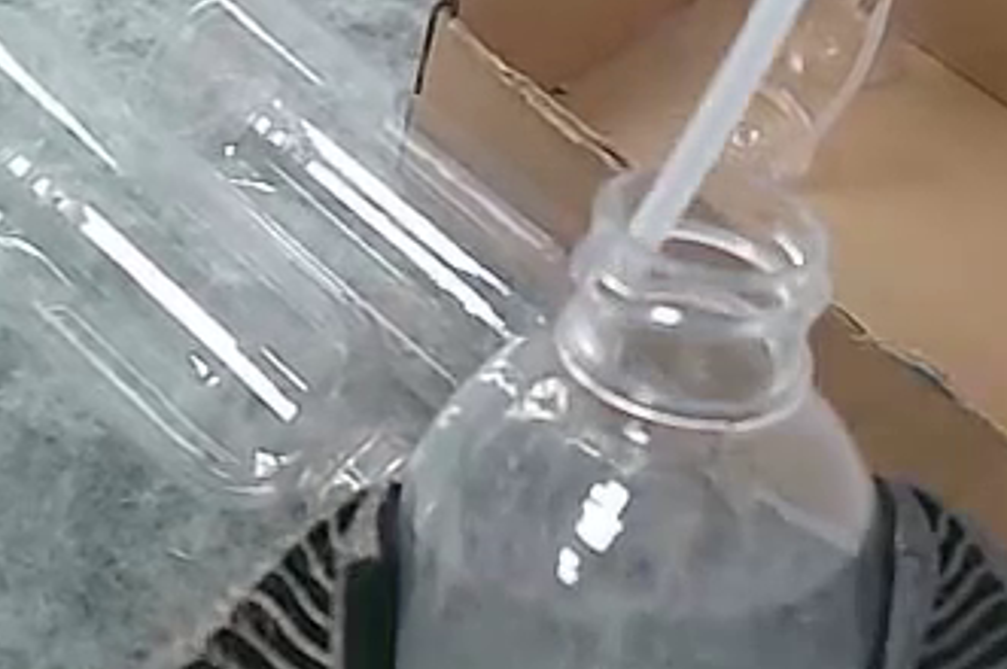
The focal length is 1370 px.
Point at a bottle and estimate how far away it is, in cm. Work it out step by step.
Pixel: (640, 497)
Edge pixels: (402, 550), (861, 623)
Size in the image = √((861 − 402)² + (623 − 550)²) = 465 px
Real size ≈ 4.2 cm
Depth = focal length × real size ÷ size in the image = 1370 × 4.2 ÷ 465 = 12.4 cm
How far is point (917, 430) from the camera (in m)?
0.24
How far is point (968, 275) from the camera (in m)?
0.33
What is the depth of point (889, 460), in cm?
25.5
